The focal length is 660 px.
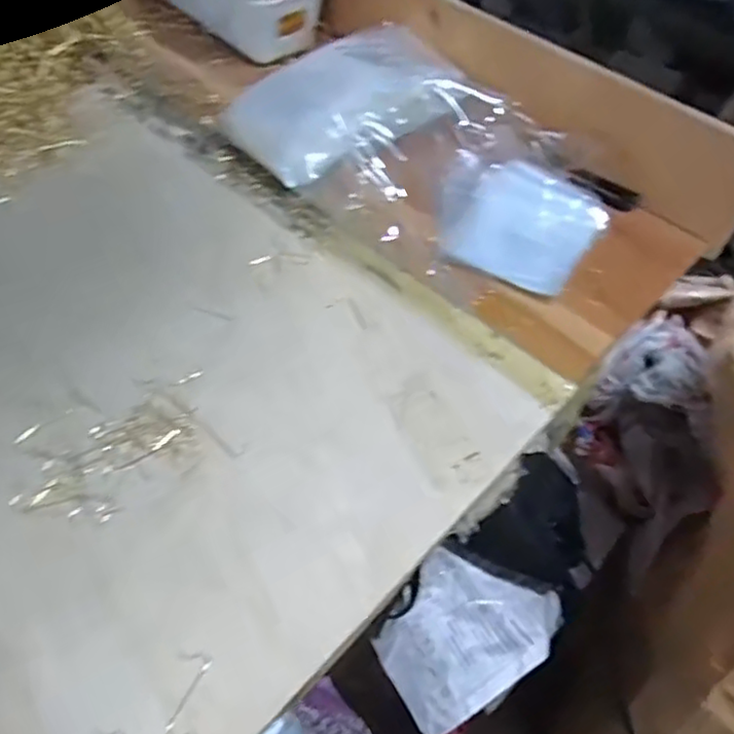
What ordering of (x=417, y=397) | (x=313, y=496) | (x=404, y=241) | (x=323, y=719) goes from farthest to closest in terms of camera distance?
1. (x=323, y=719)
2. (x=404, y=241)
3. (x=417, y=397)
4. (x=313, y=496)

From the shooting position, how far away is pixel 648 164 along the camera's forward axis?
0.521 meters

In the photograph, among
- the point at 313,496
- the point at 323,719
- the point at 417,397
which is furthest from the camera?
the point at 323,719

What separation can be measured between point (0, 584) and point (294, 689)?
0.155 metres

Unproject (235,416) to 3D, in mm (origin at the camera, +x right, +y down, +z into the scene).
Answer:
(-79, 30, 401)

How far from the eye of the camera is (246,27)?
605 mm

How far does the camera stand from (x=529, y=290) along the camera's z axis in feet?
1.543

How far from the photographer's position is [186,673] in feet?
1.023

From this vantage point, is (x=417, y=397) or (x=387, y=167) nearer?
(x=417, y=397)

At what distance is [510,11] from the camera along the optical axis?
256.2 centimetres

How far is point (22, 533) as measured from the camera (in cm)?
34.5

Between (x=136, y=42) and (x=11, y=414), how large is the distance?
0.420 m

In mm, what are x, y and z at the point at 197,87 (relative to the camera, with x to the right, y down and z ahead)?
(-153, -253, 599)

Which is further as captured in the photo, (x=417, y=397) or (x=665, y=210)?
(x=665, y=210)

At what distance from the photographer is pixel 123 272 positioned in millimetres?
455

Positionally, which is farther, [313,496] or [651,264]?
[651,264]

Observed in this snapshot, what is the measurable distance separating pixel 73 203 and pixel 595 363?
1.286 ft

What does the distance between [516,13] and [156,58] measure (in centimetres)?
222.1

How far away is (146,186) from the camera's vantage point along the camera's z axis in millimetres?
517

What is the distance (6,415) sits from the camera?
0.387 m

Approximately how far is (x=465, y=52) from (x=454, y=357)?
302 millimetres

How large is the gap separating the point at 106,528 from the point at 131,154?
0.325 metres

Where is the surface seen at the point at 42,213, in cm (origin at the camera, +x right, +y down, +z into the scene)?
(-23.5, -11.1, 47.9)
